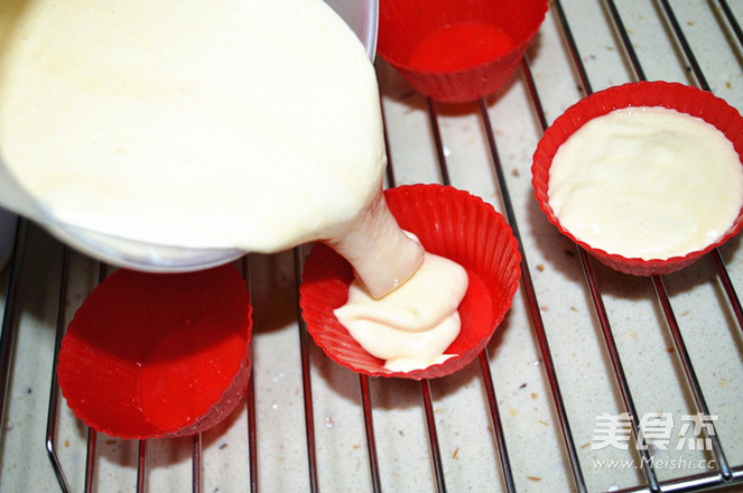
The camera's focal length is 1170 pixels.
Input: Before the grasp: does the red silicone cupcake mold at (438,236) fit within a 5 cm grip aperture?
Output: Nope
Input: For this image, determine the depth of the red silicone cupcake mold at (438,236). [cm] Round it. Leave out the unit.
Output: 37
